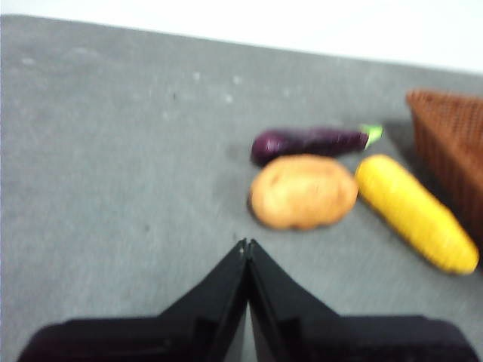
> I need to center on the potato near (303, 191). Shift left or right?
Right
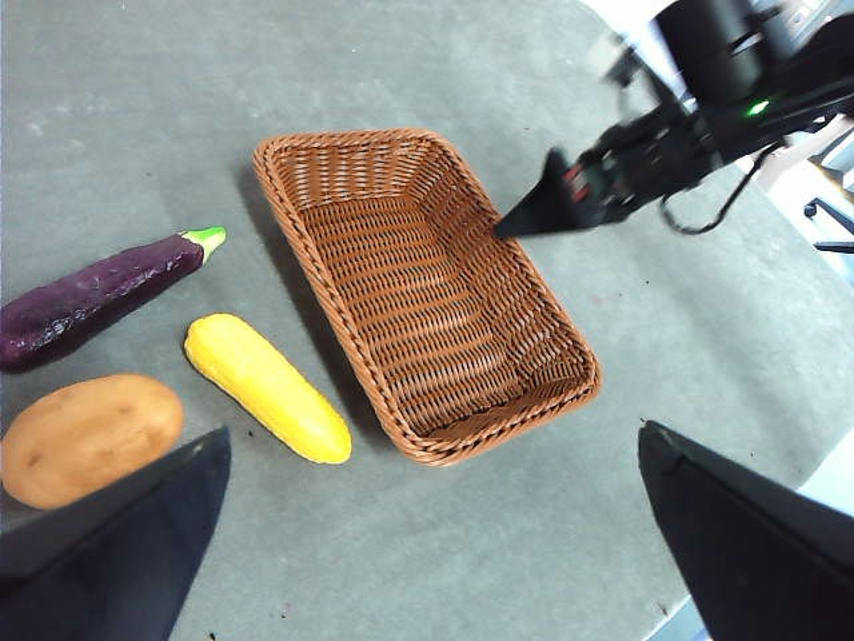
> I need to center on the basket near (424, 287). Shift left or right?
Left
